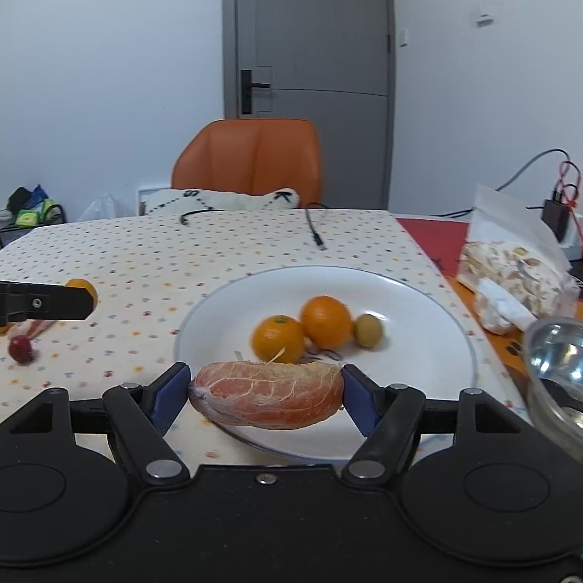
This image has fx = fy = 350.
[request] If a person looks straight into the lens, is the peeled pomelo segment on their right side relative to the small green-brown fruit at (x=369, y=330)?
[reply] yes
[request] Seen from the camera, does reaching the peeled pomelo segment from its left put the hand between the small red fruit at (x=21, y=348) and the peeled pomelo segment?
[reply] yes
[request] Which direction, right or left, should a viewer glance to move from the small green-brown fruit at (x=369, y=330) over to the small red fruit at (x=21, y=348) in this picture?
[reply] left
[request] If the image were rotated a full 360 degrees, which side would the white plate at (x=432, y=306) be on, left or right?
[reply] right
